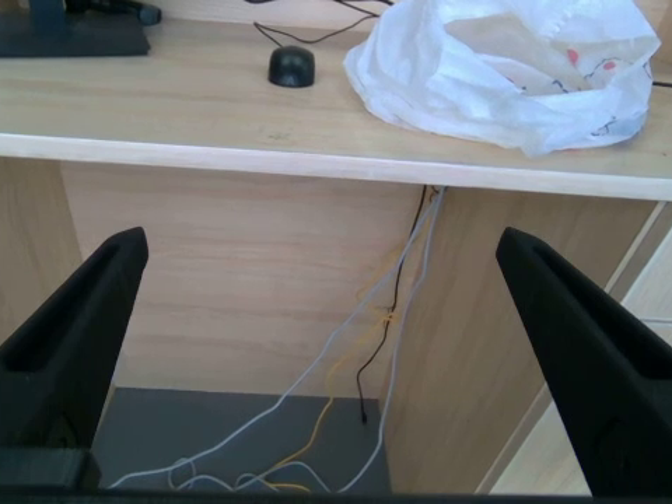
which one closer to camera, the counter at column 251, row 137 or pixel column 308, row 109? counter at column 251, row 137
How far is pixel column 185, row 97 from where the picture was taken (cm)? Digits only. 44.0
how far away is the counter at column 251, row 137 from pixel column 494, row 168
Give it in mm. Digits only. 201
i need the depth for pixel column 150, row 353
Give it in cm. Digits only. 115.7
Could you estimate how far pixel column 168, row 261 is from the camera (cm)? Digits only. 97.9
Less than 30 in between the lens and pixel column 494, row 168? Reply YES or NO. YES
